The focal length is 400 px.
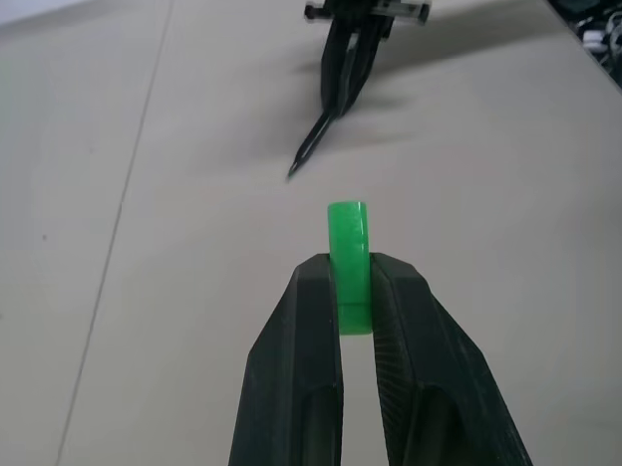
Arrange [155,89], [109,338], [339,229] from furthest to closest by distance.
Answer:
[155,89] → [109,338] → [339,229]

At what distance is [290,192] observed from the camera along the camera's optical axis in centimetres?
28.0

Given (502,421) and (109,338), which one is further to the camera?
(109,338)

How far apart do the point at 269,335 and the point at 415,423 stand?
0.092 feet

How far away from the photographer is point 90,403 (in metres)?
0.233

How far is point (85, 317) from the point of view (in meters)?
0.270

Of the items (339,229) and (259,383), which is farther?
(339,229)

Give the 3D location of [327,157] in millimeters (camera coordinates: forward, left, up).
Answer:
(289, -12, 55)

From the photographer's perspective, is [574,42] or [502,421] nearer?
[502,421]

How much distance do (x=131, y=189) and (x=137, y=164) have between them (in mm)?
29

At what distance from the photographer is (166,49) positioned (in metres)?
0.454

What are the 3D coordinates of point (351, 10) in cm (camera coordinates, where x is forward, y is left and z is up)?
(26.7, -2.8, 15.3)

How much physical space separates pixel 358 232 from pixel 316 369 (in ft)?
0.137

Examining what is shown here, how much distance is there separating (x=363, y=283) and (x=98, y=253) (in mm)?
272

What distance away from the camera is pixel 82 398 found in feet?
0.776

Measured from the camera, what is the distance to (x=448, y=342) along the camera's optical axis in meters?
0.065

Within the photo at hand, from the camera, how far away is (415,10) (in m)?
0.262

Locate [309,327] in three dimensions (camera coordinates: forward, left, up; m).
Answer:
(0.068, 0.000, -0.016)

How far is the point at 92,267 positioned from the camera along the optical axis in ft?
0.961

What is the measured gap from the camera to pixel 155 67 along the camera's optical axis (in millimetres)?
437

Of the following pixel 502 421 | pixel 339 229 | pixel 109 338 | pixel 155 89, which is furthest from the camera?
pixel 155 89

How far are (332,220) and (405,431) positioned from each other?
0.165 feet
